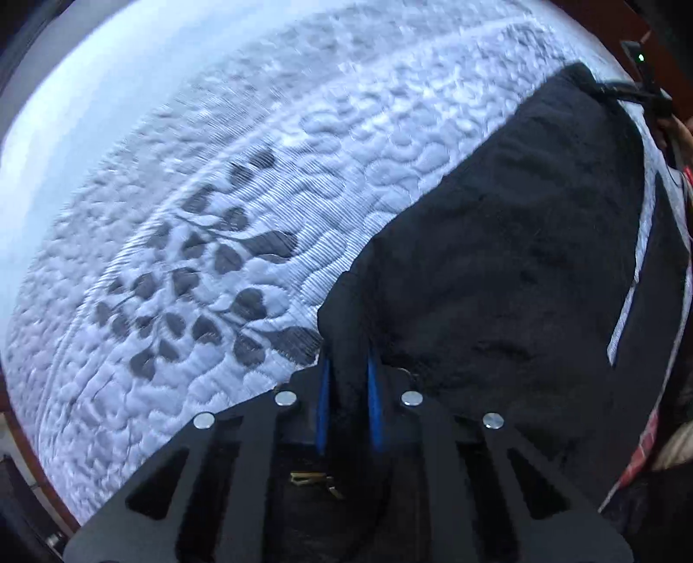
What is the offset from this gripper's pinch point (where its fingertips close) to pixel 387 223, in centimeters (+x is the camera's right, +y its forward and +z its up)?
(2.8, 5.5, 7.8)

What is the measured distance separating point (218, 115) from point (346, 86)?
0.13 meters

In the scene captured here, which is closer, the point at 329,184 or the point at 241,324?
the point at 241,324

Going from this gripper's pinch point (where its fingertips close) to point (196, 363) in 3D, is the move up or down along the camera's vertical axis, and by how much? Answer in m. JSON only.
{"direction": "down", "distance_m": 0.021}

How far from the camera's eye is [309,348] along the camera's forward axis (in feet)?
0.56

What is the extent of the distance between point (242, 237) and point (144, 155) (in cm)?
17.4

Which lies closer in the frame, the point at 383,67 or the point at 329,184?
the point at 329,184

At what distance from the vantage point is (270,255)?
18.0 centimetres

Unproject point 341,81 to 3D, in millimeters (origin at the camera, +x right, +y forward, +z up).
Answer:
(-7, 218, 211)

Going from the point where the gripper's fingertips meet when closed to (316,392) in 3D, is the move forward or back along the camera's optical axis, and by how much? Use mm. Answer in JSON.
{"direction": "back", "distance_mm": 50}

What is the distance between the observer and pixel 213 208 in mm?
186

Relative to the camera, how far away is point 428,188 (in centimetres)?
19.8

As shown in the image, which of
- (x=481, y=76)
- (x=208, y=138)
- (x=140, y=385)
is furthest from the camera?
(x=481, y=76)

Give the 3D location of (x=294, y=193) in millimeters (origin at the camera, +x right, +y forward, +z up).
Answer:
(-41, 191, 69)

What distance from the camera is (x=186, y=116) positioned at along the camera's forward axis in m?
0.20

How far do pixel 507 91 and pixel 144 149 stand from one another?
17.34 inches

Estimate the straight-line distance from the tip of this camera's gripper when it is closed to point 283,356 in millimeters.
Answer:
58

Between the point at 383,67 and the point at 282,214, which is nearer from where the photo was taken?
the point at 282,214

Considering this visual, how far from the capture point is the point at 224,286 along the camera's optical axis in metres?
0.17

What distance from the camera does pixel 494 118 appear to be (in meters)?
0.22

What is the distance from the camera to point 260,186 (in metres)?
0.19

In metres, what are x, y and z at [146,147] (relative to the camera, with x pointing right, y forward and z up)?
(-0.219, 0.196, 0.148)

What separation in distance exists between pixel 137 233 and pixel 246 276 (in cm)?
12.4

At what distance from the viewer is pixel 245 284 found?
0.17 metres

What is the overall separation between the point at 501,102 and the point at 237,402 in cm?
40.2

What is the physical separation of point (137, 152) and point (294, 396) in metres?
0.30

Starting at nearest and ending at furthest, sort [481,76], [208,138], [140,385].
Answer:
1. [140,385]
2. [208,138]
3. [481,76]
